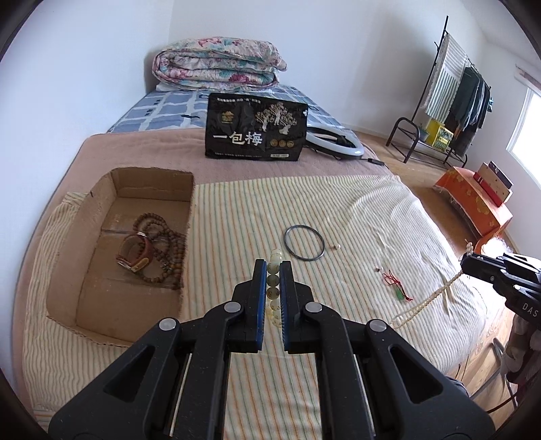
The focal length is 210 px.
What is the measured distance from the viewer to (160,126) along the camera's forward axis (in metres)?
0.563

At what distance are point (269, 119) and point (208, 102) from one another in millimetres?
144

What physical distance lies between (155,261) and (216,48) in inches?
42.28

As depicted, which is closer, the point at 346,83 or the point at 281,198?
the point at 281,198

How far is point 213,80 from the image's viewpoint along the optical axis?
0.938m

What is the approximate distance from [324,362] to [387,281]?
32.7 centimetres

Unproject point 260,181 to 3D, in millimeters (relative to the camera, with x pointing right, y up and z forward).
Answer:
(-21, 65, 422)

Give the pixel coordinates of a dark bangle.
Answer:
(304,243)

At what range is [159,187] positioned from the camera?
31.5 centimetres

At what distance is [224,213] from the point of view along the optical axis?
34.8 cm

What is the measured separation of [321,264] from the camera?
31.3cm

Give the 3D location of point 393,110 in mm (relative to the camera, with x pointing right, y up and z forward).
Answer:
(1352, 1142, 1817)

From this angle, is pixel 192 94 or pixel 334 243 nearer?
pixel 334 243

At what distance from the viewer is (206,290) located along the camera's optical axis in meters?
0.247

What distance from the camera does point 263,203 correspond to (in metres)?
0.381

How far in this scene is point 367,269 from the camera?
0.321 m

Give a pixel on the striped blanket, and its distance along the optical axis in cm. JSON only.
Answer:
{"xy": [237, 210], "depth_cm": 35.7}

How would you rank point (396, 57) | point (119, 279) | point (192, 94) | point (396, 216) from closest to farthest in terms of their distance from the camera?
point (119, 279) → point (396, 216) → point (192, 94) → point (396, 57)

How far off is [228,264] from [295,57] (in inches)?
66.80

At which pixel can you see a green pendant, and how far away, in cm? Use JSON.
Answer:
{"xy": [397, 289], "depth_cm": 29.9}

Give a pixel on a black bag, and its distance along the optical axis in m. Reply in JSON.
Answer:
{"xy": [257, 127], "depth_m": 0.449}

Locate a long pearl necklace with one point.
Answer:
(426,301)

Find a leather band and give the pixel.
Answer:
(135, 254)
